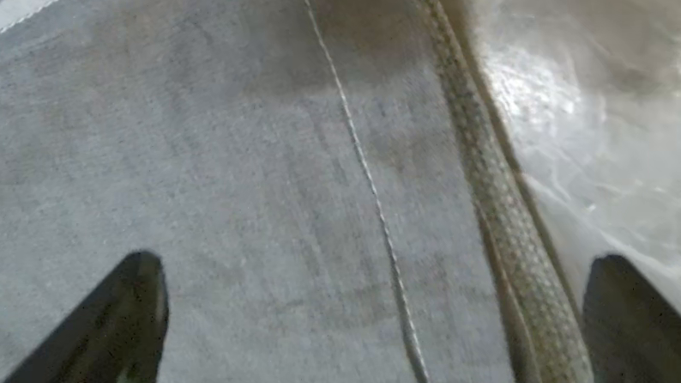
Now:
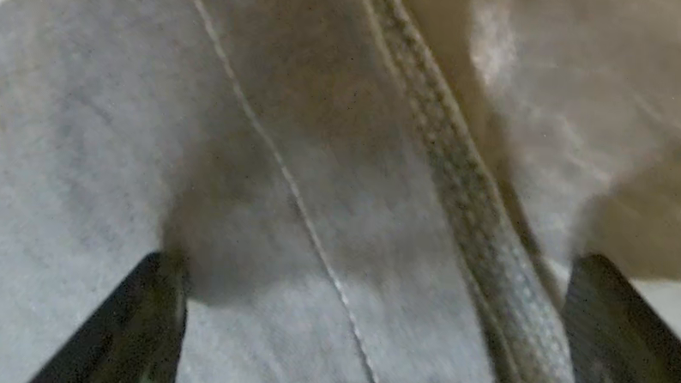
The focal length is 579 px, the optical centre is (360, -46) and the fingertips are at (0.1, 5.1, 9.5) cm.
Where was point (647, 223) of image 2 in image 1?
[601, 140]
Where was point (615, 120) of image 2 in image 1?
[576, 56]
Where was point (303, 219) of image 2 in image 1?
[347, 119]
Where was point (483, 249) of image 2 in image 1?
[477, 158]
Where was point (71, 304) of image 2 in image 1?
[149, 212]
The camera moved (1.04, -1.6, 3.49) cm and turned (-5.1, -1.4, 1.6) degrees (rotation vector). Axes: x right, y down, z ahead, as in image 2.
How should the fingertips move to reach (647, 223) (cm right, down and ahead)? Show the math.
Match in image 1: (601, 140)
Lens distortion: small
With the camera's turn undone = (601, 140) rotated by (5.1, 1.4, -1.6) degrees = (616, 79)
Shift in y = 79 - 223 = -144 px
Pixels from centre = 79 - (-46) = 125 px
Depth = (focal length * move down - pixels from centre * move ahead) / shift = (579 * (-1.6) - 125 * 3.49) / (-144) = (-926.4 - 436.25) / (-144) = -1362.65 / (-144) = 9.5 cm
Right of the camera: about 4.7 cm
Down from the camera: about 4.1 cm
Offset = (right, down, depth) - fingertips = (4.7, 4.1, 9.5) - (0.1, 5.1, 9.5) = (4.6, -1.0, 0.0) cm
Between the fingers? maybe
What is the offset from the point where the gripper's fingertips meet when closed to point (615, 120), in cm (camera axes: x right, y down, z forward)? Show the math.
Match in image 1: (576, 56)
Lens distortion: small
With the camera's turn undone = (576, 56) rotated by (5.1, 1.4, -1.6) degrees = (592, -2)
Shift in y = -2 - 120 = -122 px
Pixels from centre = -2 - (-46) = 44 px
Depth = (focal length * move down - pixels from centre * move ahead) / shift = (579 * (-1.6) - 44 * 3.49) / (-122) = (-926.4 - 153.56) / (-122) = -1079.96 / (-122) = 8.9 cm
Right of the camera = (x - centre x) * depth / focal length = (615 - 360) * 8.9 / 579 = 3.9 cm
Down from the camera = (y - centre y) * depth / focal length = (120 - (-46)) * 8.9 / 579 = 2.6 cm
Offset = (right, down, depth) - fingertips = (3.9, 2.6, 8.9) - (0.1, 5.1, 9.5) = (3.8, -2.5, -0.6) cm
Between the fingers? no
